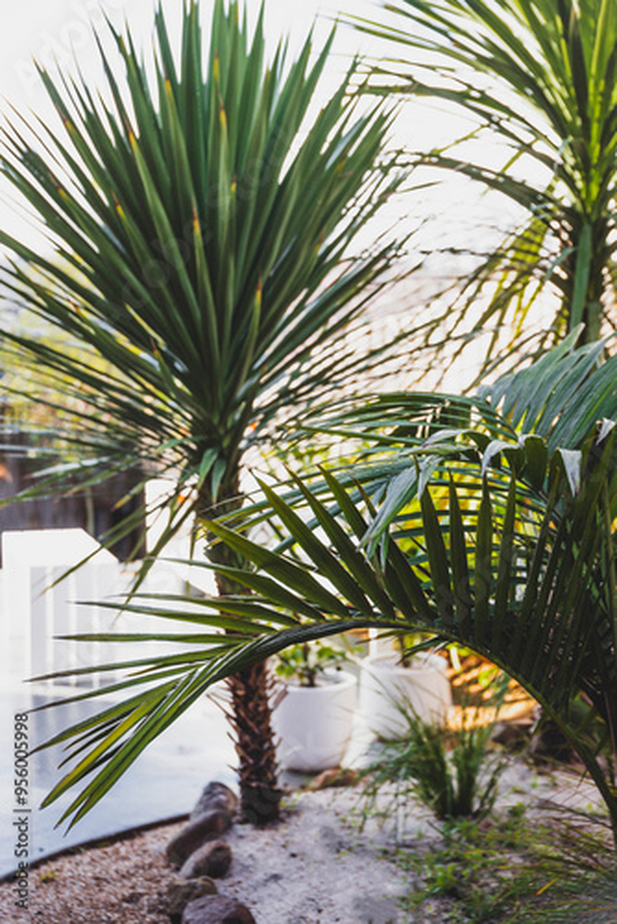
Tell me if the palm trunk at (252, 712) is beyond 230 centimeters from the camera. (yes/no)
yes
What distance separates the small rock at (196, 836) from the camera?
456 centimeters
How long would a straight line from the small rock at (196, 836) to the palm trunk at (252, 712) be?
45 centimeters
